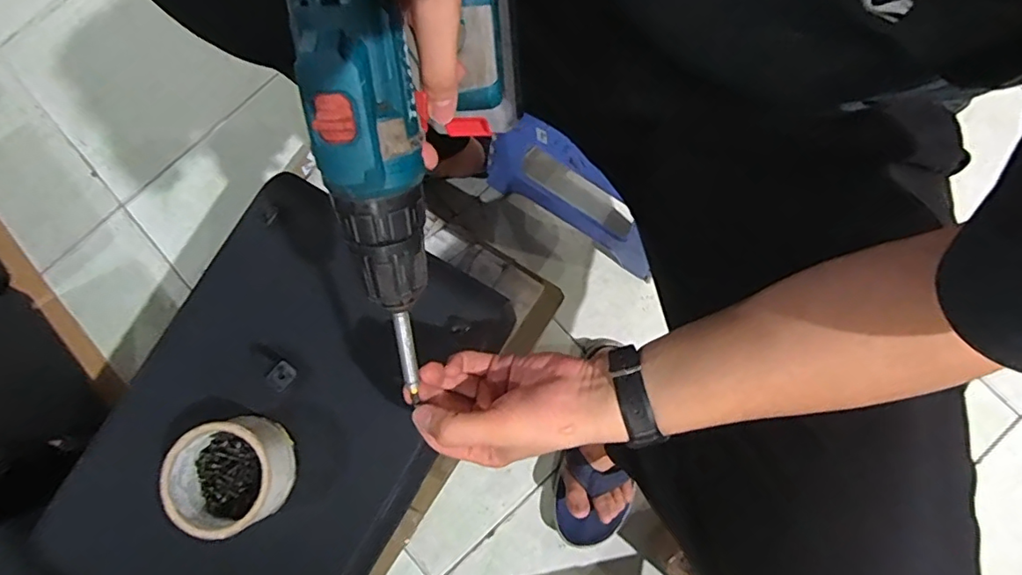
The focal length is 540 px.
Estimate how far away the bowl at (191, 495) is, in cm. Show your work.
Opposite edges: (159, 477), (296, 477)
Real size ~ 11.3 cm
Size in pixels = 296 - 159 = 137 px
Depth = focal length * real size / size in pixels = 540 * 11.3 / 137 = 44.5 cm
